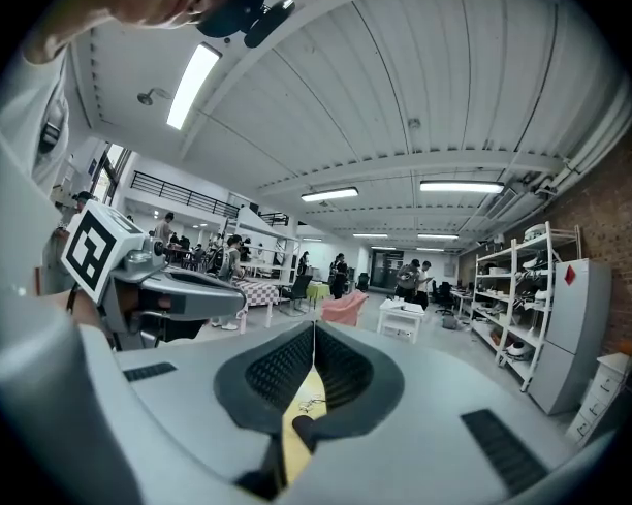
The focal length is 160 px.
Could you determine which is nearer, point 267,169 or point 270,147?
point 270,147

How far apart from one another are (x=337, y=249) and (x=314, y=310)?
2.259m

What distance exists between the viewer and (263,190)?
3506 mm

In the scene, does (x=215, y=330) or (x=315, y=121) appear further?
(x=215, y=330)

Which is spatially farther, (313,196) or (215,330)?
(313,196)

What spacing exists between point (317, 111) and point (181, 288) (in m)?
2.038

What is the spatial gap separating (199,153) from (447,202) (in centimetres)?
518.2

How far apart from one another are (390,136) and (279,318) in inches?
144.98

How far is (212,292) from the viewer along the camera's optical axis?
136 mm

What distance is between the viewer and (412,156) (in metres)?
1.714

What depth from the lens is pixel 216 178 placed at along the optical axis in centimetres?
300.3

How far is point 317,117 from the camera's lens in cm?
145.4

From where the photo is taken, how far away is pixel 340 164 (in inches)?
92.33

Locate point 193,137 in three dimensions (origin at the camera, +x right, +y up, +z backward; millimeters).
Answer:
(-1734, 1600, -1544)

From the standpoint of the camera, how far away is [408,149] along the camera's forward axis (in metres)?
1.670

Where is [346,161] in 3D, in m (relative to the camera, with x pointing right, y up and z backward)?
(0.486, 1.445, -2.239)

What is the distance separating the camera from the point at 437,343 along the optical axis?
2.420 metres

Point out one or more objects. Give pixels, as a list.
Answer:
- glasses [310,404]
